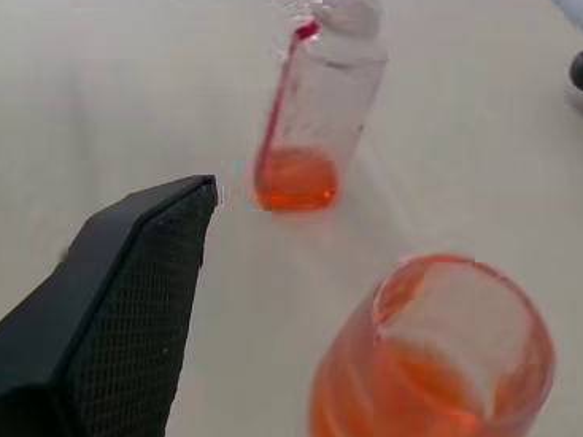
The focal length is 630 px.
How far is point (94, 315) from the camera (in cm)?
6.2
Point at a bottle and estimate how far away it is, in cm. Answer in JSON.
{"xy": [332, 70], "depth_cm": 35.1}
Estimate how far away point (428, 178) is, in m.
0.493
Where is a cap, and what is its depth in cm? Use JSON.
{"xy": [347, 8], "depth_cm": 34.5}
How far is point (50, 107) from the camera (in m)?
0.433
